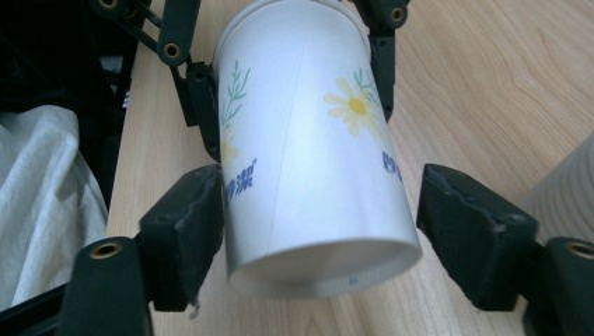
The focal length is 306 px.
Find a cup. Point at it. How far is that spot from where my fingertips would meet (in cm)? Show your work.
Where the fingertips would meet: at (320, 185), depth ≈ 11.2 cm
Cup: at (308, 161), depth ≈ 7.9 cm
Forward = object depth - fingertip depth = 7.9 - 11.2 = -3.3 cm
Right of the fingertips ≈ -0.6 cm
Down from the fingertips ≈ -0.8 cm
Total distance = √(forward² + right² + down²) = √((-3.3)² + (-0.6)² + (-0.8)²) = 3.4 cm
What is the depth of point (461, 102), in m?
0.217
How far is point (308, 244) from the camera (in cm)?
7.1
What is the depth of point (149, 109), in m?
0.268
